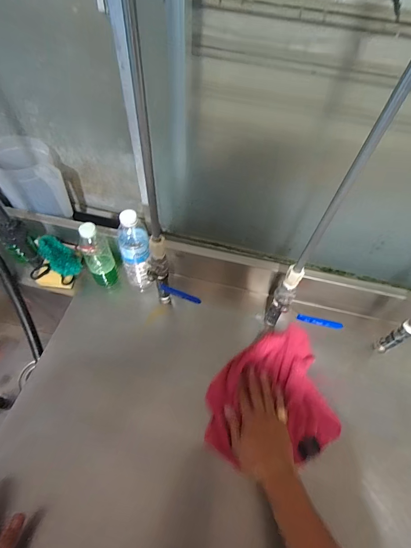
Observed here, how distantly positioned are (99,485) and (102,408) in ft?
0.413

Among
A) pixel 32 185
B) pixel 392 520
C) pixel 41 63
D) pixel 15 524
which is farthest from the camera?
pixel 32 185

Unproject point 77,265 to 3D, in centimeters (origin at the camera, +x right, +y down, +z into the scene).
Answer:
(-29.2, -1.9, 67.2)

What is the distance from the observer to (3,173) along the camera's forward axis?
61.8cm

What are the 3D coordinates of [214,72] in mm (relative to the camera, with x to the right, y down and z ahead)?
(18, -420, 613)

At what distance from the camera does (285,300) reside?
0.542 meters

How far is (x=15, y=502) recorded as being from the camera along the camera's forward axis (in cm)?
48.7

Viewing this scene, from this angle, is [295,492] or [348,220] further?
[348,220]

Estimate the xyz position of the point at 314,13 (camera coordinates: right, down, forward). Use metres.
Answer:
(0.191, -0.459, 0.518)

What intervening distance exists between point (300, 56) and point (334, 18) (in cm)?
7.4

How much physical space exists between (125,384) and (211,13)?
0.732 m

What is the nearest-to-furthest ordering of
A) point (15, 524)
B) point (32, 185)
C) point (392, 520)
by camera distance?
point (15, 524) < point (392, 520) < point (32, 185)

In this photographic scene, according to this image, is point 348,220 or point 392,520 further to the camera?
point 348,220

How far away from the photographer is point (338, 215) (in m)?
0.624

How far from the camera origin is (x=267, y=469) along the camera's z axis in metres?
0.471

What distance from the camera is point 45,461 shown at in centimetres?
51.9

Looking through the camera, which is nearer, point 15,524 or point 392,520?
point 15,524

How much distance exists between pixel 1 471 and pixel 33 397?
11.8 cm

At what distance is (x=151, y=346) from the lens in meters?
0.659

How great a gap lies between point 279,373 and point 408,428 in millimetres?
267

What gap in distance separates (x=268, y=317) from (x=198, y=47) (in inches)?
22.48

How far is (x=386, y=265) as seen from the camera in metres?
0.666

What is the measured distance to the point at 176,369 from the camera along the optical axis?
0.656m
